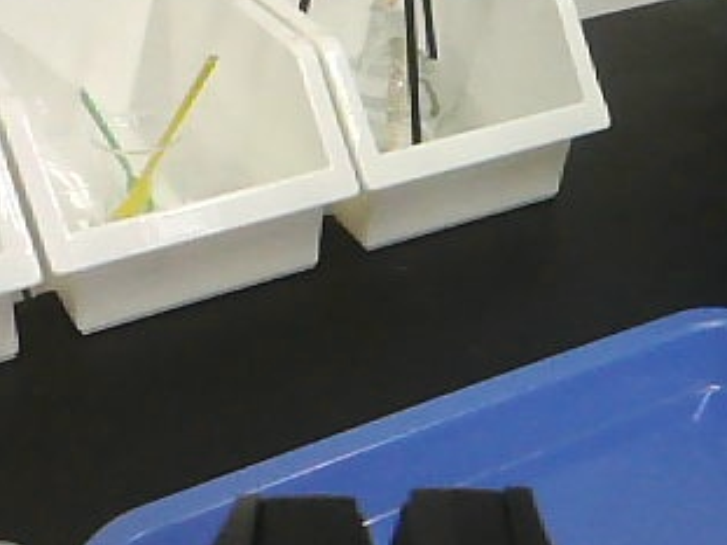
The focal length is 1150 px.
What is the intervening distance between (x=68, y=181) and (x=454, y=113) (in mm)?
246

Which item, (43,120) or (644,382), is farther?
(43,120)

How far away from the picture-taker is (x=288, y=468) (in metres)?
0.438

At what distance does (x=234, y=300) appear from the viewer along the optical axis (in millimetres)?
586

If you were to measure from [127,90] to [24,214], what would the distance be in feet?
0.716

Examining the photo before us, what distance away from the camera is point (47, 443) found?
49.7cm

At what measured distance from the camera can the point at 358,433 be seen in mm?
455

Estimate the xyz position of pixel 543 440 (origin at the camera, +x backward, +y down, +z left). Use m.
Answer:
(-0.490, 0.072, -0.077)

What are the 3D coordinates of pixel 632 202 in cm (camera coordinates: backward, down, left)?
(-67.4, -4.1, -15.8)

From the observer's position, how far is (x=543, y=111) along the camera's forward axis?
2.169 feet

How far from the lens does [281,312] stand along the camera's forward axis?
57.7cm

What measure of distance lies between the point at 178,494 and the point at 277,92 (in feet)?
0.789

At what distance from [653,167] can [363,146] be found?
22.3cm

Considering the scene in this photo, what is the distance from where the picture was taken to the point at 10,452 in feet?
1.613

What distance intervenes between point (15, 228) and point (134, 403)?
9.3 cm

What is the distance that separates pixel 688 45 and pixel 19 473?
23.55 inches

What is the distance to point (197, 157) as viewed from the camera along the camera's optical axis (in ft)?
2.245

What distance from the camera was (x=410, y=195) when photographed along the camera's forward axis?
610 millimetres

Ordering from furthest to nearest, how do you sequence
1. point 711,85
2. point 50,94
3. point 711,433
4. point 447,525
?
point 711,85 > point 50,94 > point 711,433 > point 447,525

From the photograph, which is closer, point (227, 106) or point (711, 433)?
point (711, 433)

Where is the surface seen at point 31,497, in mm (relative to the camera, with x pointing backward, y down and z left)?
(-470, 91, 135)

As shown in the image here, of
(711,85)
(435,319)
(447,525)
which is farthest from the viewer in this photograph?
(711,85)

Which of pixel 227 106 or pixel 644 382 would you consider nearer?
pixel 644 382
